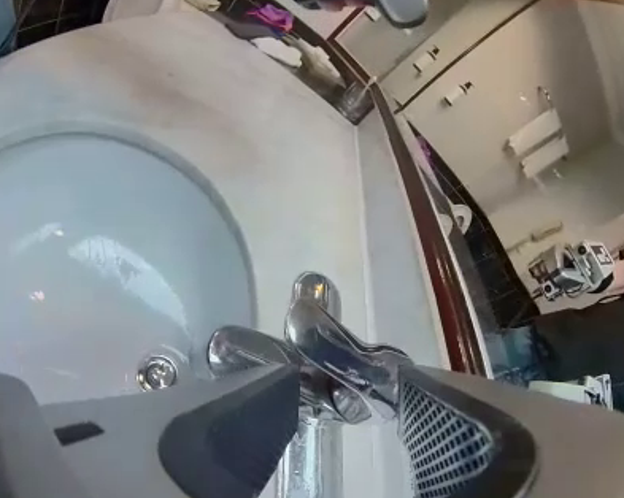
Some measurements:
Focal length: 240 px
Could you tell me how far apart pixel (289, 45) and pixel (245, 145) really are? It comes to 72.1 cm.
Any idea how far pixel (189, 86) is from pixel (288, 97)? roughly 26.9 cm
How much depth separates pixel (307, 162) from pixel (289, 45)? Pixel (289, 45) sits 31.2 cm further back.
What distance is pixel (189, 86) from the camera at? 32.7 cm or so.
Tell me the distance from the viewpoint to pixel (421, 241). 29.0 cm from the camera.
